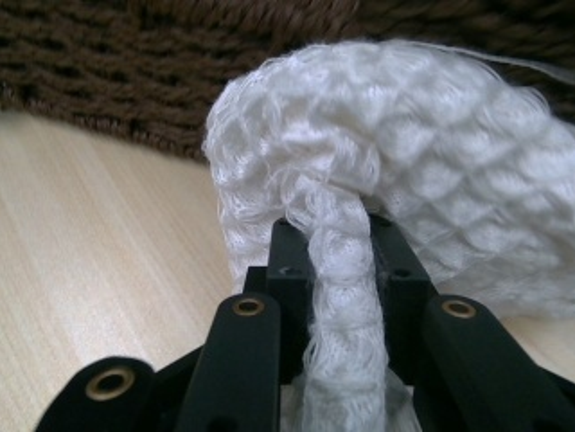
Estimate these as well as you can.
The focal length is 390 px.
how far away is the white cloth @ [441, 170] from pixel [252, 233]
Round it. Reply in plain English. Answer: The real-world distance between pixel [252, 233] and the white cloth @ [441, 170] is approximately 6 cm.
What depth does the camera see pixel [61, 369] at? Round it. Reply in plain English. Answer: From the lens, pixel [61, 369] is about 13 cm away.
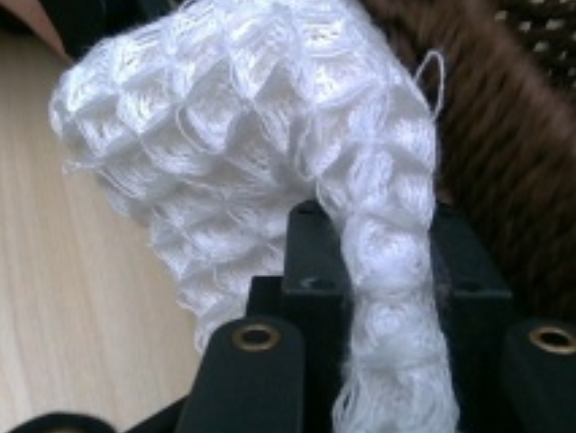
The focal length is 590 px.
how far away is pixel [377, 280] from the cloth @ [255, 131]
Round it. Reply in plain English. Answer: The real-world distance between the cloth @ [255, 131] and pixel [377, 280] is approximately 3 cm.
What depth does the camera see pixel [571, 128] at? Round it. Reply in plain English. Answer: From the lens, pixel [571, 128] is about 8 cm away.
